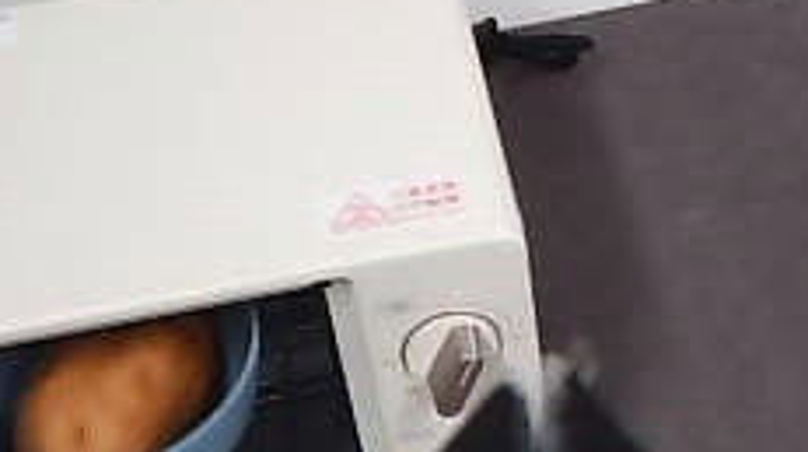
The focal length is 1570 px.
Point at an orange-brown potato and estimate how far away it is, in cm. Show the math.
Location: (113, 397)
Endpoints: (15, 420), (210, 379)
Apparent size = sqrt((210 - 15)^2 + (420 - 379)^2) = 199 px
True size: about 7.1 cm
Depth = focal length * true size / apparent size = 1570 * 7.1 / 199 = 56.0 cm
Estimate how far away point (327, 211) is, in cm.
56.6
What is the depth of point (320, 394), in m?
0.699
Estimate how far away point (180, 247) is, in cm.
55.8
